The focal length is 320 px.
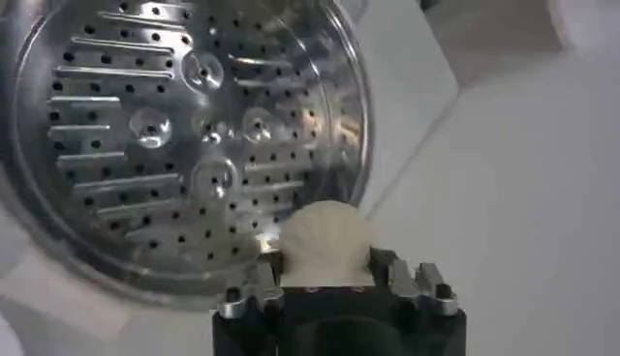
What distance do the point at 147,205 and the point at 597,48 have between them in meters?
0.740

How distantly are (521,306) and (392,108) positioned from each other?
412 mm

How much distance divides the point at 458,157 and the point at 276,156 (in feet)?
1.274

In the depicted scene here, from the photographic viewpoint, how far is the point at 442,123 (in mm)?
689

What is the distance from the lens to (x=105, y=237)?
0.260 metres

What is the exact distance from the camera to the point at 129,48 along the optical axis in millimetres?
266

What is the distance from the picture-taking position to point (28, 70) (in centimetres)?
22.5

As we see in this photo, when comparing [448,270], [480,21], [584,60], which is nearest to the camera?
[448,270]

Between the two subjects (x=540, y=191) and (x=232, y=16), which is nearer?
(x=232, y=16)

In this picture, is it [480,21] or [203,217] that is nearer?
[203,217]

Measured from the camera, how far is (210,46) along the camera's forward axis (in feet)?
0.994

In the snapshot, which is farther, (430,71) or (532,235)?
(430,71)

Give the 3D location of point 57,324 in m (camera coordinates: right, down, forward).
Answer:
(-0.292, 0.163, 0.358)

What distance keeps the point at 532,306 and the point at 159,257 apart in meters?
0.377

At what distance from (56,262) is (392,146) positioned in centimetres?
55.4

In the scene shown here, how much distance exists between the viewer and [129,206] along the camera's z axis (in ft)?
0.886

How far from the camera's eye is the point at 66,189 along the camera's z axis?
24.5 centimetres

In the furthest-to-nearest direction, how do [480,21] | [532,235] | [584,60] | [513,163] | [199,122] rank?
[480,21] > [584,60] > [513,163] > [532,235] > [199,122]

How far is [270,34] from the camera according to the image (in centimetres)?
33.5

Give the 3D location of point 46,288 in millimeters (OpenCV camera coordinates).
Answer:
(-171, 68, 200)

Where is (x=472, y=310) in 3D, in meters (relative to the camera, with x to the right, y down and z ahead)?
(0.187, 0.149, 0.365)

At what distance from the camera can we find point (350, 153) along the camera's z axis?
32.5cm

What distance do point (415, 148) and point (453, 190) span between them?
0.547 ft
